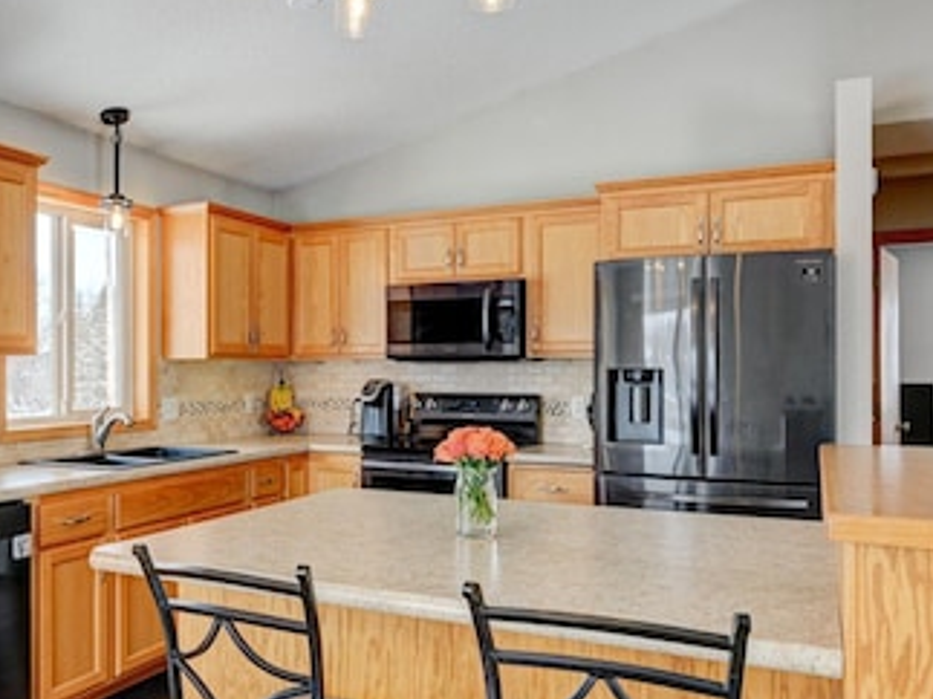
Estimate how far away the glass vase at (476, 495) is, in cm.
214.6
